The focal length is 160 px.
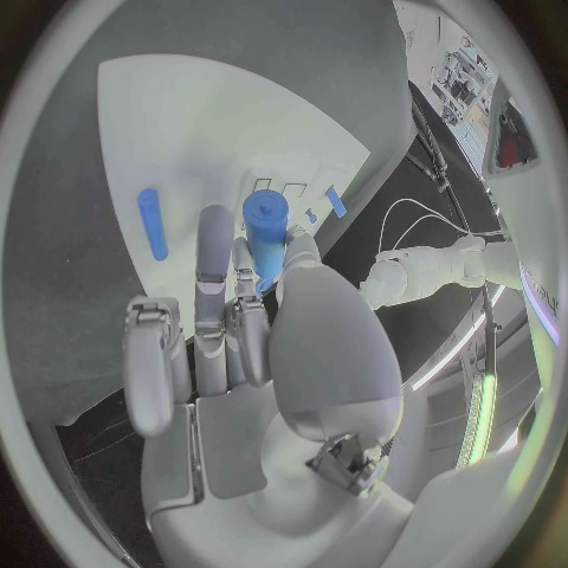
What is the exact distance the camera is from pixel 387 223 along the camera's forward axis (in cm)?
59.0

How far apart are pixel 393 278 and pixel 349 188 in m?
0.190

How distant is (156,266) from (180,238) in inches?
1.37

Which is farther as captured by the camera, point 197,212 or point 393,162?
point 393,162

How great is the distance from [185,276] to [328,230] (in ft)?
1.397

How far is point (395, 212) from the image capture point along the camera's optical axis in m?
0.554

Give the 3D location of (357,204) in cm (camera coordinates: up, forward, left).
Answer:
(21.8, 48.2, -27.4)

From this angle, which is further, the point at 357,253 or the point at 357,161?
the point at 357,253

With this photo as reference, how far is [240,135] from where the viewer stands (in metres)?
0.098

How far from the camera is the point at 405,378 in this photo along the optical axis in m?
0.860

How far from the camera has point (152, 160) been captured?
6.8cm

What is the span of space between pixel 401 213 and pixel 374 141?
470mm

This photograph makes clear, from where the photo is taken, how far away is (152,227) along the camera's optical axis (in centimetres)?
8.6

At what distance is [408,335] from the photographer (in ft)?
2.639

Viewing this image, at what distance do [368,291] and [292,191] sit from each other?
10.64 inches

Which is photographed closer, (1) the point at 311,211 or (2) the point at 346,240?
(1) the point at 311,211

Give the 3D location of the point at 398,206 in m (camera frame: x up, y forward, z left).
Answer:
(0.265, 0.541, -0.516)

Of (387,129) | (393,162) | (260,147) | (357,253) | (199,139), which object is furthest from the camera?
(357,253)

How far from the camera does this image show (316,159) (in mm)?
173

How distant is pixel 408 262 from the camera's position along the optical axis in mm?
296

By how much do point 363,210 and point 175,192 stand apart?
0.747 metres

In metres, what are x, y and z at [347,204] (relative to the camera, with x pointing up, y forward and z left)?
(0.175, 0.394, -0.190)

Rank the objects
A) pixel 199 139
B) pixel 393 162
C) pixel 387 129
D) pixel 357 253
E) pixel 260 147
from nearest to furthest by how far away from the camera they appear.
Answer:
pixel 199 139, pixel 260 147, pixel 387 129, pixel 393 162, pixel 357 253
